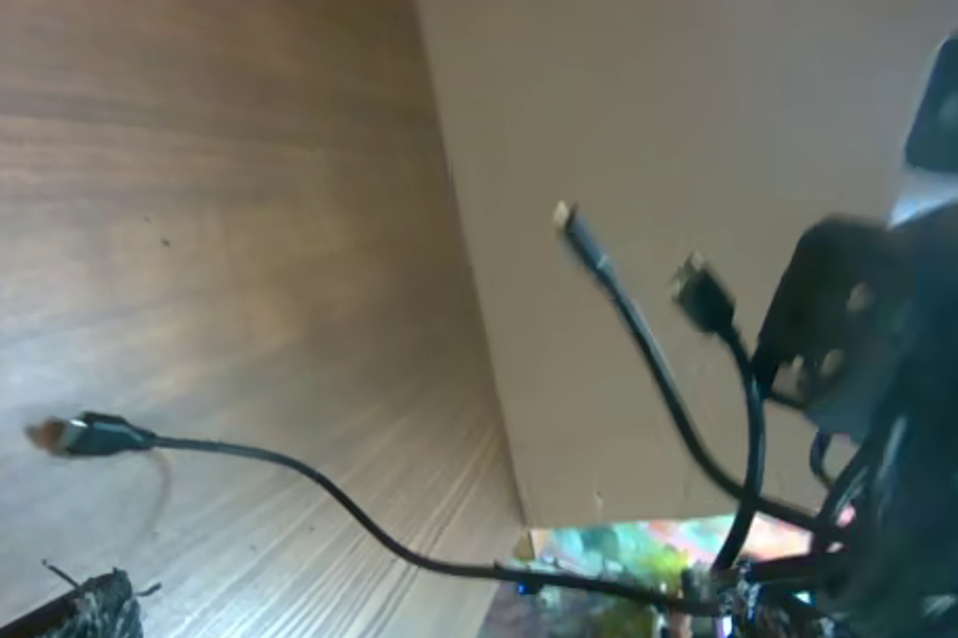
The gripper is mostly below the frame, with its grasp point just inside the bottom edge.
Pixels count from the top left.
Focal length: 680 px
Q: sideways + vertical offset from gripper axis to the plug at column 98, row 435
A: 17.5 centimetres to the left / 10.0 centimetres down.
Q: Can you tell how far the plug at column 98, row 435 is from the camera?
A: 33.1 centimetres.
